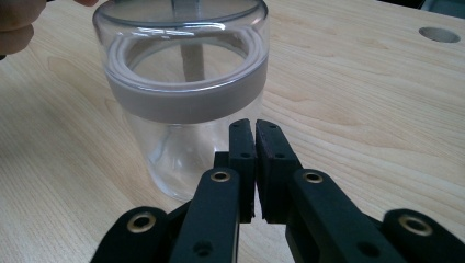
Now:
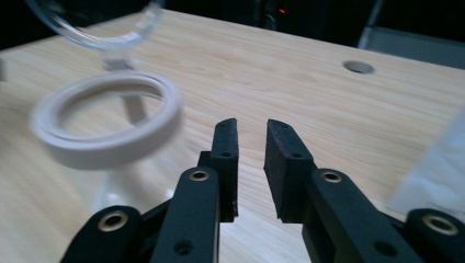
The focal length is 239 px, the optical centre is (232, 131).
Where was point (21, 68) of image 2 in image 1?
[69, 20]
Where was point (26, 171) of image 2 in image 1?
[81, 122]
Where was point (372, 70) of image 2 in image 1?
[456, 39]
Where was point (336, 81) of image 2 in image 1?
[411, 50]
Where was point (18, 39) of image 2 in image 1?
out of view
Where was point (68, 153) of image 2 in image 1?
[145, 100]
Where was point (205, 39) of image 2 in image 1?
out of view
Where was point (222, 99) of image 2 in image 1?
[278, 62]
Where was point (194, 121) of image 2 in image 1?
hidden
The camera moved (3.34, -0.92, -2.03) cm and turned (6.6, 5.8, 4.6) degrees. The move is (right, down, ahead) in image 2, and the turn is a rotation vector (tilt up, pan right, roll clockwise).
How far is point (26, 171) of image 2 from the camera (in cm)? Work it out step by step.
Match in image 1: (81, 122)
Lens distortion: small
With the camera's turn undone = (81, 122) rotated by (-6.6, -5.8, -4.6) degrees = (45, 164)
Parallax in x = 45 - 26 = 19 px
Pixels from centre = 45 - 232 = -187 px
Depth = (focal length * move right - pixels from centre * move ahead) / parallax = (239 * 3.34 - (-187) * (-2.03)) / 19 = (798.26 - 379.61) / 19 = 418.65 / 19 = 22.0 cm
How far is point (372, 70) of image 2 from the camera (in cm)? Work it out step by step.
Match in image 1: (456, 39)
Lens distortion: small
With the camera's turn undone = (456, 39) rotated by (-6.6, -5.8, -4.6) degrees = (401, 61)
Parallax in x = 401 - 372 = 29 px
Pixels from centre = 401 - 232 = 169 px
Depth = (focal length * move right - pixels from centre * move ahead) / parallax = (239 * 3.34 - 169 * (-2.03)) / 29 = (798.26 - (-343.07)) / 29 = 1141.33 / 29 = 39.4 cm
